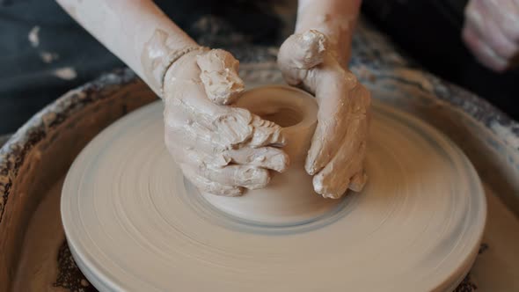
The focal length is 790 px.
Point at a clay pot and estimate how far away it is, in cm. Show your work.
Pixel: (294, 180)
Endpoints: (276, 224), (288, 87)
Size in the image = sqrt((288 - 276)^2 + (224 - 87)^2) = 138 px
True size: about 12.0 cm
Depth = focal length * true size / size in the image = 790 * 12.0 / 138 = 68.7 cm
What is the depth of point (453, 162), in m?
0.768
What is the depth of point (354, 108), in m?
0.695
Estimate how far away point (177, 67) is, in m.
0.701
